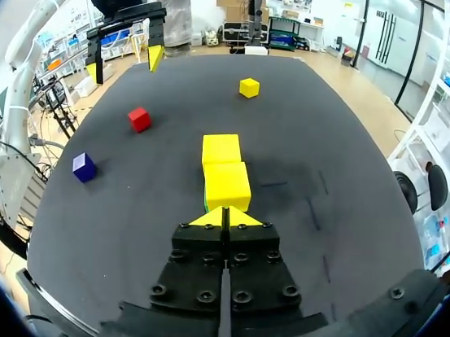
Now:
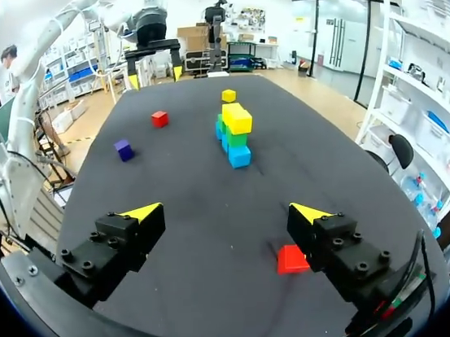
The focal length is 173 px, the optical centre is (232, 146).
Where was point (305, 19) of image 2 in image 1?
[354, 6]
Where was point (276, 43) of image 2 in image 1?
[321, 25]
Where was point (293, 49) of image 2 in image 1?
[339, 35]
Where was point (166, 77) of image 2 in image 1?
[201, 46]
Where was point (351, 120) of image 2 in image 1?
[389, 126]
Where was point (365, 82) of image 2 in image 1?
[409, 87]
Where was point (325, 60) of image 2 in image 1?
[370, 53]
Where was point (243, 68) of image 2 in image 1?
[285, 46]
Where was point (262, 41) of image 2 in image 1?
[307, 20]
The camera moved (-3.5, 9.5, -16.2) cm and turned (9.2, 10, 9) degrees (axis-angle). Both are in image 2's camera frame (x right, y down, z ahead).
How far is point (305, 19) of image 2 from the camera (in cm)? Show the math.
In image 1: (354, 6)
Lens distortion: too large to triangulate
Depth by eye ≈ 343.8 cm
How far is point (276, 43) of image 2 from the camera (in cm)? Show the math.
In image 1: (321, 25)
Lens distortion: too large to triangulate
Depth by eye ≈ 420.8 cm
